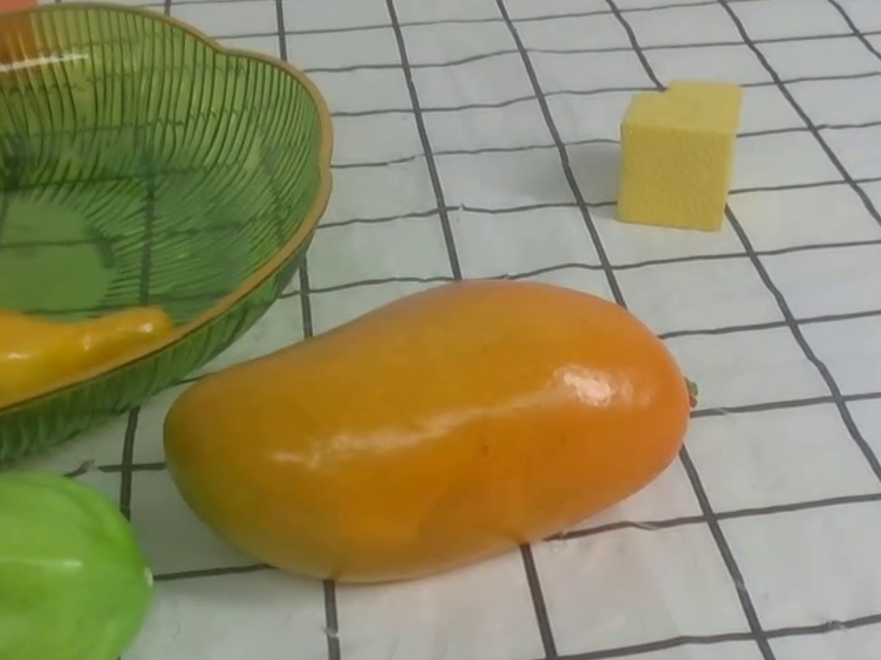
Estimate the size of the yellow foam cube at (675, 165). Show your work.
Actual span: about 4.8 cm
Opposite edges: (669, 227), (684, 81)
Apparent span = sqrt((684 - 669)^2 + (227 - 81)^2) = 147 px
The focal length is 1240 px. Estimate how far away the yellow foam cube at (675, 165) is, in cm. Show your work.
Depth = focal length * actual span / apparent span = 1240 * 4.8 / 147 = 40.5 cm
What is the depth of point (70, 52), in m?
0.45
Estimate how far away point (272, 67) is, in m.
0.42
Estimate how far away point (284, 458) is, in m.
0.26
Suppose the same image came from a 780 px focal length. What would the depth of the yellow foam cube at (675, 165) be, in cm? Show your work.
Depth = focal length * actual span / apparent span = 780 * 4.8 / 147 = 25.5 cm
